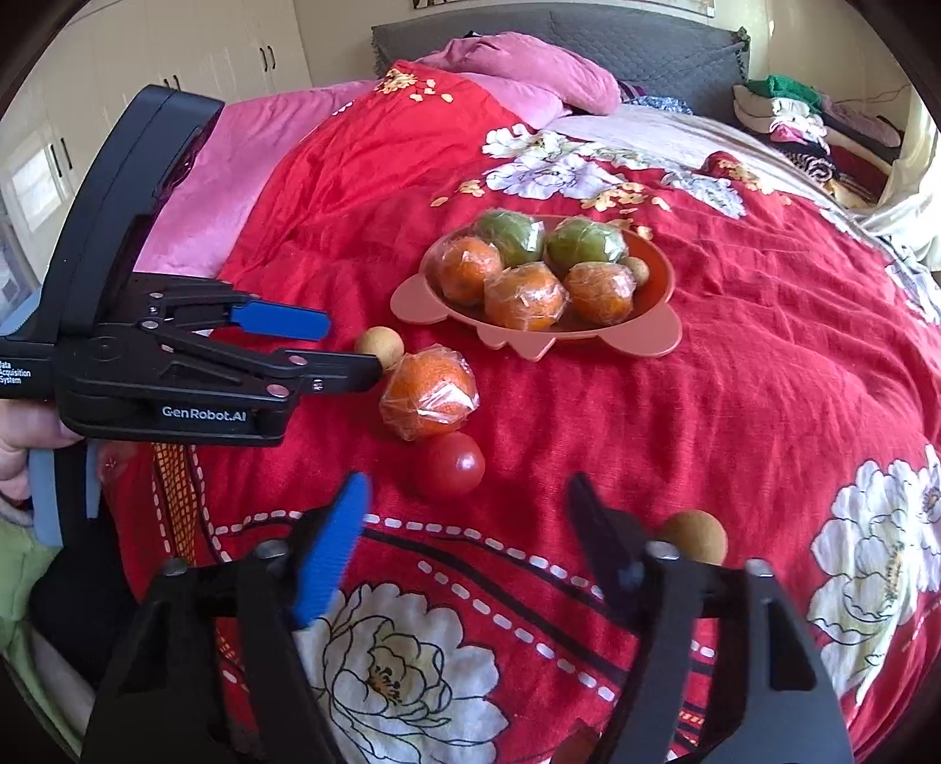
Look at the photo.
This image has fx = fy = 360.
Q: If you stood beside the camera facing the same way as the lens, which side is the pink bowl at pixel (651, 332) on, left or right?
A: right
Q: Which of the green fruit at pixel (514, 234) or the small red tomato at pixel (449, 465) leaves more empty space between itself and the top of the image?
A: the small red tomato
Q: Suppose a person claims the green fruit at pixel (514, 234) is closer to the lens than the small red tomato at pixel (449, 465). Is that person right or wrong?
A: wrong
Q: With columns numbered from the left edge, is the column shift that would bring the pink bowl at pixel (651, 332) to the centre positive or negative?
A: negative
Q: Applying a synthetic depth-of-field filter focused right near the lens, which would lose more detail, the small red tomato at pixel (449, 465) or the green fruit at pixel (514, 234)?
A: the green fruit
